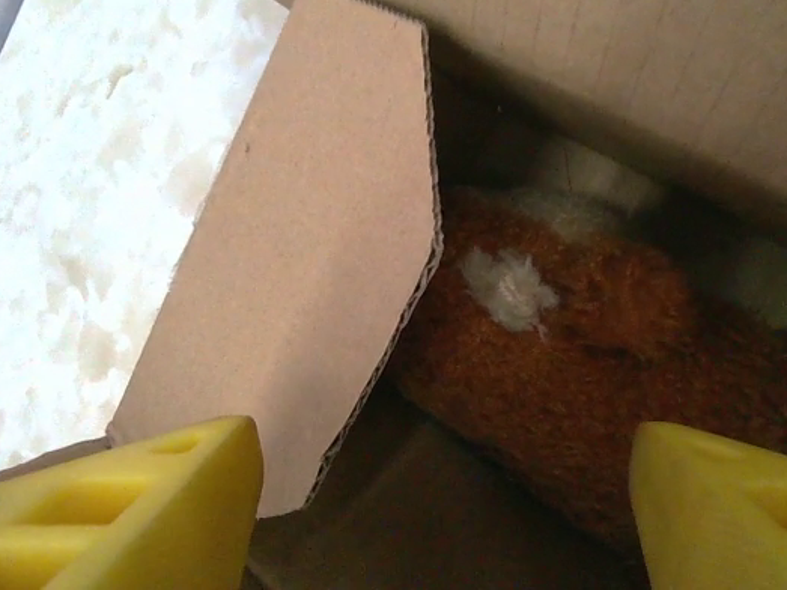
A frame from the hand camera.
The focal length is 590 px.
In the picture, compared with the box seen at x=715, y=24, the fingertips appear lower.
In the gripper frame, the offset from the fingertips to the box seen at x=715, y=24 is 4 centimeters to the right, 6 centimeters up and 3 centimeters forward.
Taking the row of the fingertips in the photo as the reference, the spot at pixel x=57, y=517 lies below it.
